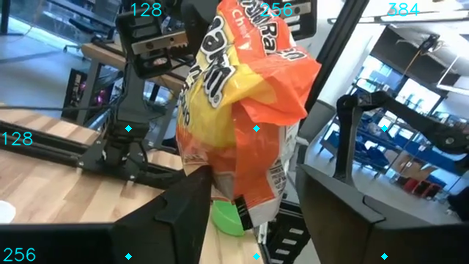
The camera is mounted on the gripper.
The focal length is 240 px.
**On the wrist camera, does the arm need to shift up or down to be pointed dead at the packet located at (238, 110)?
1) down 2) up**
2

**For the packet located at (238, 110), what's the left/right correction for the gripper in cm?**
Left: 0.9 centimeters

